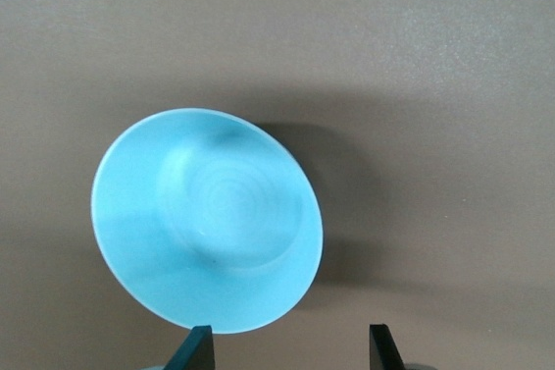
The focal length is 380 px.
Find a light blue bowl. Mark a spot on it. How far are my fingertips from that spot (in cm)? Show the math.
Where the fingertips would meet: pixel (291, 344), depth ~ 16.4 cm
Light blue bowl: pixel (208, 224), depth ~ 24.6 cm
Ahead = object depth - fingertip depth = 24.6 - 16.4 = 8.2 cm
Right of the fingertips ~ -5.9 cm
Down from the fingertips ~ -4.8 cm
Total distance = sqrt(ahead**2 + right**2 + down**2) = sqrt(8.2**2 + (-5.9)**2 + (-4.8)**2) = 11.2 cm
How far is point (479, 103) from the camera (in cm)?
20.3
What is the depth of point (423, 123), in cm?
21.0
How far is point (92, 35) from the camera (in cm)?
22.0
